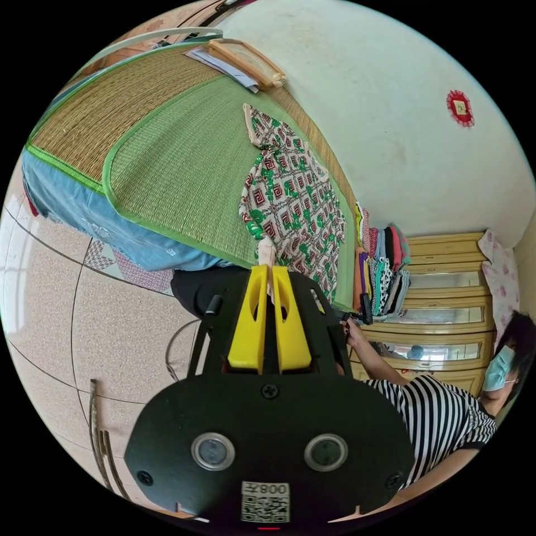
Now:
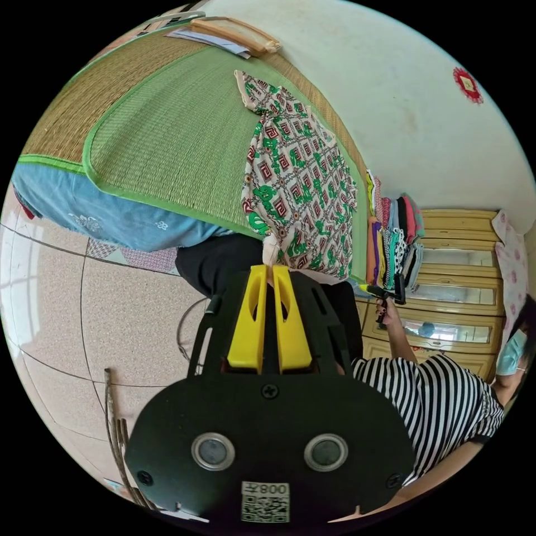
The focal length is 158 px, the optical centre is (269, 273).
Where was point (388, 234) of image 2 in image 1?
[374, 263]
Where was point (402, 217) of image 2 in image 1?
[388, 246]
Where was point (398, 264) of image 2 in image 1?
[384, 292]
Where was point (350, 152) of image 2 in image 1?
[341, 187]
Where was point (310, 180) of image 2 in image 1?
[301, 209]
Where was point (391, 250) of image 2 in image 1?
[377, 278]
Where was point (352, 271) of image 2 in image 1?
[336, 297]
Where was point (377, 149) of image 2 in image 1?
[365, 183]
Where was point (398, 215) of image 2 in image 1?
[385, 245]
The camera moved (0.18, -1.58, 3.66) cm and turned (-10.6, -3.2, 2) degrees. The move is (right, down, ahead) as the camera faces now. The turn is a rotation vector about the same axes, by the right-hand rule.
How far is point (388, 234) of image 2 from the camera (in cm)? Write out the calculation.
Match in image 1: (374, 263)
Lens distortion: too large to triangulate
Depth by eye ~ 80.6 cm
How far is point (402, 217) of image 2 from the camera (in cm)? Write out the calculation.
Match in image 1: (388, 246)
Lens distortion: too large to triangulate
Depth by eye ~ 105.1 cm
